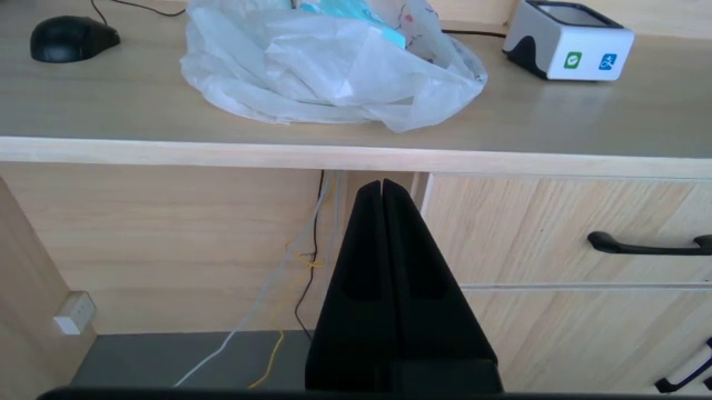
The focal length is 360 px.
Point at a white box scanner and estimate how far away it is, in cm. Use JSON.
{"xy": [567, 43], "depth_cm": 38.2}
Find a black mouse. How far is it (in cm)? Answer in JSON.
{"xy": [70, 38], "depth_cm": 36.4}
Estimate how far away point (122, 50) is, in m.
0.40
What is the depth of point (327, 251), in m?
0.96
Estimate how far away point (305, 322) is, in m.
1.15
